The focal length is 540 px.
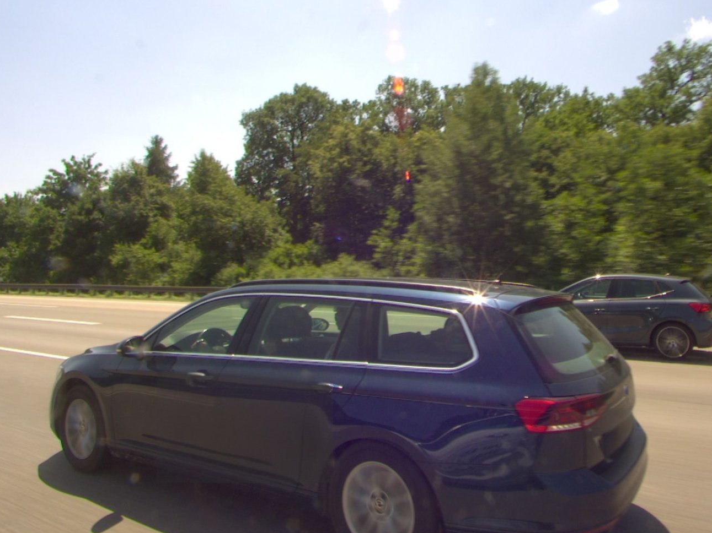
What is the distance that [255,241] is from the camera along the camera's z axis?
41.8 meters

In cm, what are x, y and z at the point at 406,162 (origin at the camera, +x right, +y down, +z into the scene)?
(434, -849, 4597)

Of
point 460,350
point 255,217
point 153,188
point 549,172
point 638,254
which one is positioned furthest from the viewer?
point 153,188

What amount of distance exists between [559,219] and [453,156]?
6.17 metres

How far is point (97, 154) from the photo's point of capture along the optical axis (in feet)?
192

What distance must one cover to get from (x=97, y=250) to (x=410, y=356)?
4920 cm

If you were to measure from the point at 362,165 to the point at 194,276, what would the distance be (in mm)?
14873

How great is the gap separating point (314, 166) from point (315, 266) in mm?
9021

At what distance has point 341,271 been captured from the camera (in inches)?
1239

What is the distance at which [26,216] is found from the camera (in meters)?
52.2

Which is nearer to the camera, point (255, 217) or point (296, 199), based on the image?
point (255, 217)

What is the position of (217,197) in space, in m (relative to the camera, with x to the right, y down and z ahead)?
(-10.07, -4.89, 41.33)

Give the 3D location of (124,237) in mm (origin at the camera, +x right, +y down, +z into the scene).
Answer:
(-18885, -2304, 46907)

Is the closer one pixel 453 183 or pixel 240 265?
pixel 453 183

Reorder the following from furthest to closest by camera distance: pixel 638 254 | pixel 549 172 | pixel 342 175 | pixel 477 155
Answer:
pixel 342 175 > pixel 549 172 > pixel 477 155 > pixel 638 254

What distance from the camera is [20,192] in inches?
2509

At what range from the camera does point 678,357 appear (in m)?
9.13

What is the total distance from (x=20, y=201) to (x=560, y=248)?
60222mm

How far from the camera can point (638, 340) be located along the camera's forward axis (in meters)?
2.29

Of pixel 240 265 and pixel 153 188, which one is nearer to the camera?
pixel 240 265

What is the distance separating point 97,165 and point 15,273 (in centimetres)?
1280

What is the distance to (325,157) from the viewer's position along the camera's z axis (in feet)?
145

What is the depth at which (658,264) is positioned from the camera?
21.0 meters
